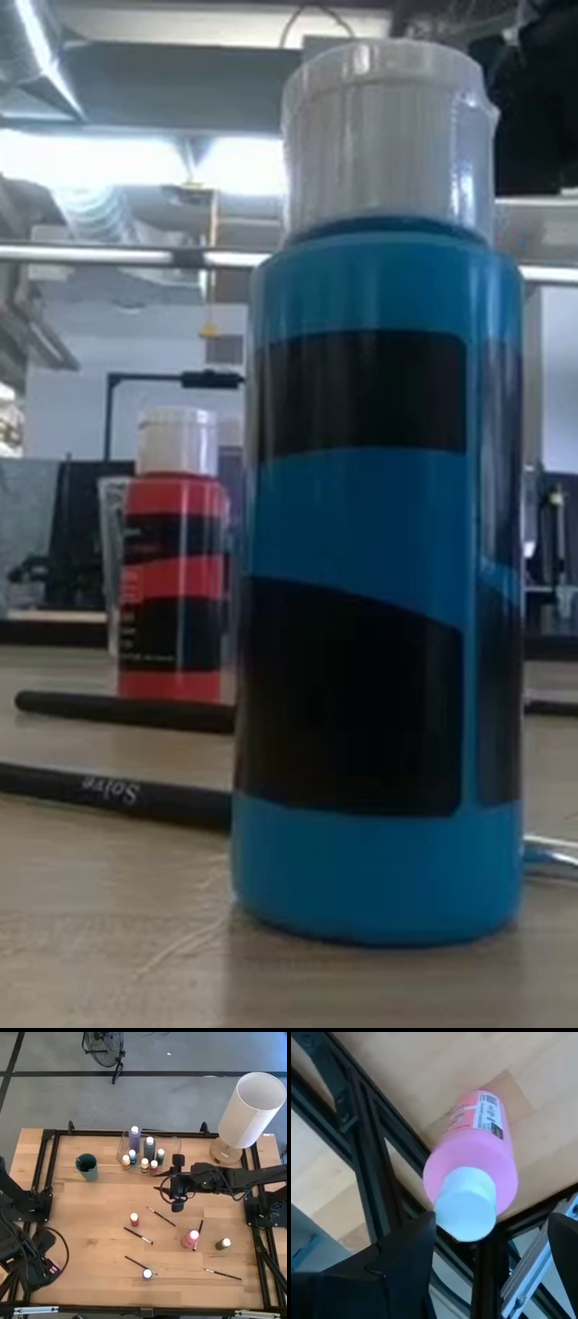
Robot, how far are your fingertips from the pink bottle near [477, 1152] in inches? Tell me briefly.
roughly 1.4 inches
